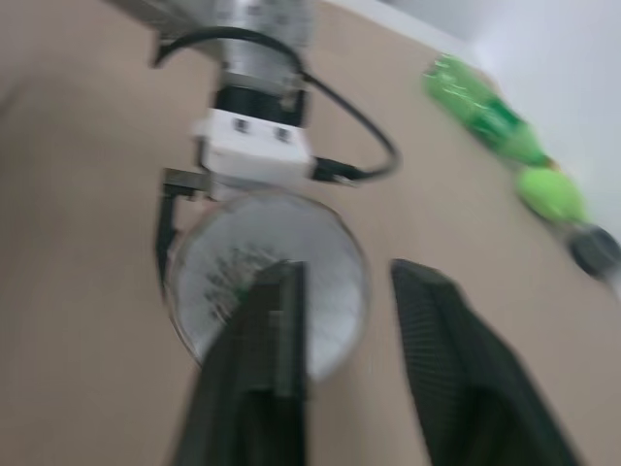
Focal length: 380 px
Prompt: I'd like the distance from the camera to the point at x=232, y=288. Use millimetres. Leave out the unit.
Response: 115

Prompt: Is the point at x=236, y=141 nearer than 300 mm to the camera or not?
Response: Yes

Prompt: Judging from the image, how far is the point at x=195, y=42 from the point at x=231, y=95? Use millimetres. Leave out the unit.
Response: 32

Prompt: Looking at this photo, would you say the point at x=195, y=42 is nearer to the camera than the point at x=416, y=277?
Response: No

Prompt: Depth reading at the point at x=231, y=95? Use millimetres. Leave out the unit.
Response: 217

